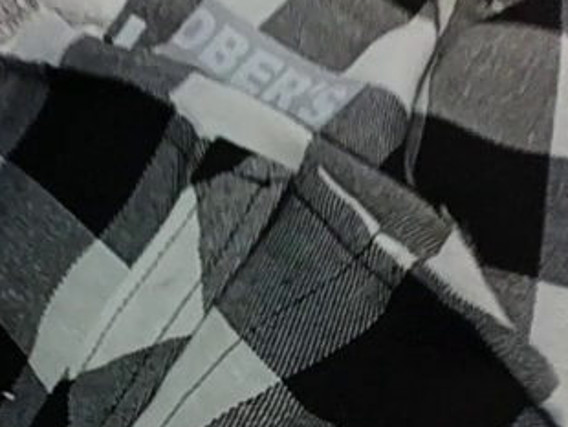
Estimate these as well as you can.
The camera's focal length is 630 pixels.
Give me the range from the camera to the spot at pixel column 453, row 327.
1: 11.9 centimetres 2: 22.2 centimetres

1

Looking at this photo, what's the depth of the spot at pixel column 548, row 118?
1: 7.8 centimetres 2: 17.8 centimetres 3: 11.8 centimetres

2

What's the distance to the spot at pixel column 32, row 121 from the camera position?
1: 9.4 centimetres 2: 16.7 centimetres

2

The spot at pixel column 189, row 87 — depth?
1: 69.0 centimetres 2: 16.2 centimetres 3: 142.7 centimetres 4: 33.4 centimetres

2

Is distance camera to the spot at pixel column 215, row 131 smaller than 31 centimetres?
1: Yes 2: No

1

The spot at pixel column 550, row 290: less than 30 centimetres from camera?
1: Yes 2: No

1

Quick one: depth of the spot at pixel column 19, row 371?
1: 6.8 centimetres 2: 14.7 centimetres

2

